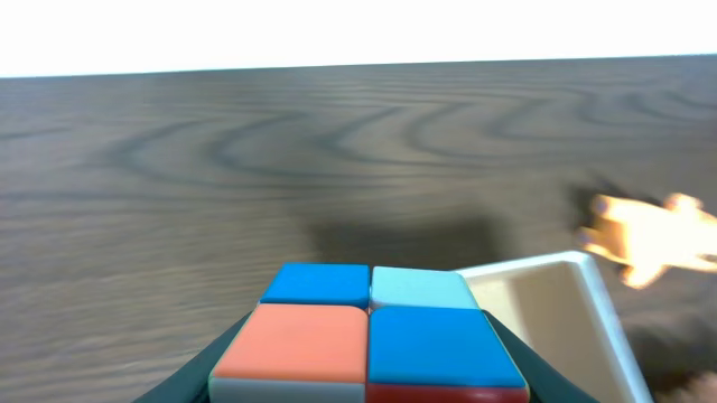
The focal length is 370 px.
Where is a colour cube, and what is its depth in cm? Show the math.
Pixel: (317, 352)
Endpoints: (239, 333), (494, 333)
Apparent size = 494 - 239 = 255 px
Physical size: about 5.2 cm
Distance from the camera = focal length * physical size / apparent size = 370 * 5.2 / 255 = 7.5 cm
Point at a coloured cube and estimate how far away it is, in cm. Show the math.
Pixel: (309, 283)
Endpoints: (273, 281), (368, 287)
Apparent size = sqrt((368 - 273)^2 + (287 - 281)^2) = 95 px
Physical size: about 2.4 cm
Distance from the camera = focal length * physical size / apparent size = 370 * 2.4 / 95 = 9.3 cm
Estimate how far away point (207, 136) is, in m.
0.362
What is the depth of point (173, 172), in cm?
34.1
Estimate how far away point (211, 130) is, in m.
0.365
